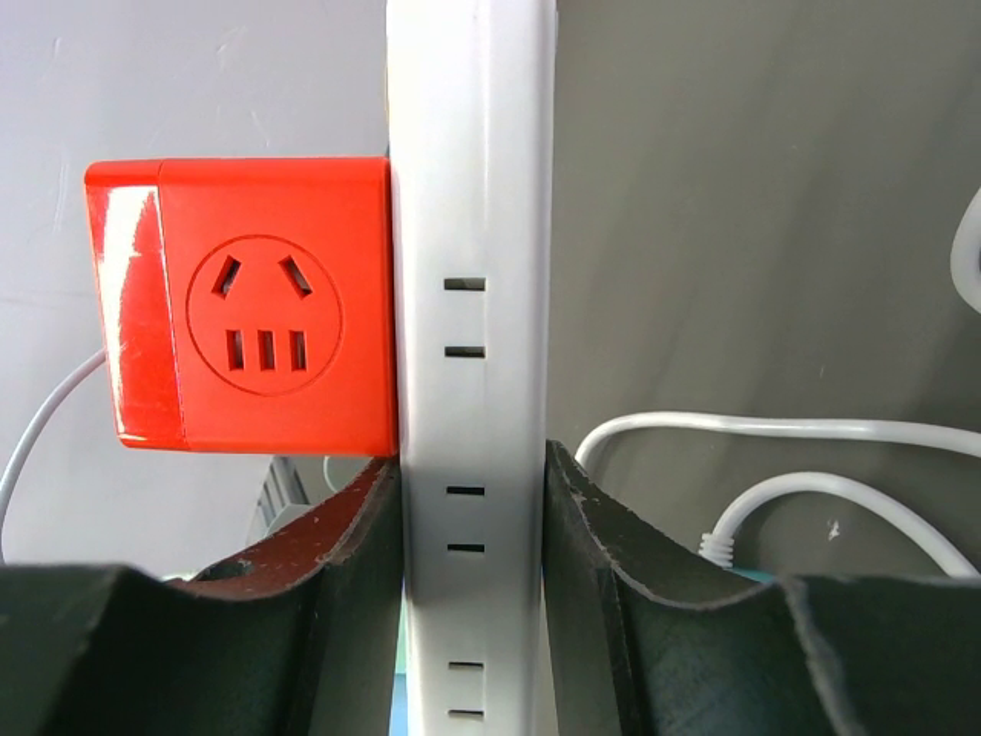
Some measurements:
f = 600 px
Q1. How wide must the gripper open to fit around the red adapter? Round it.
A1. Around 6cm

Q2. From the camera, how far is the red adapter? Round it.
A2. Around 12cm

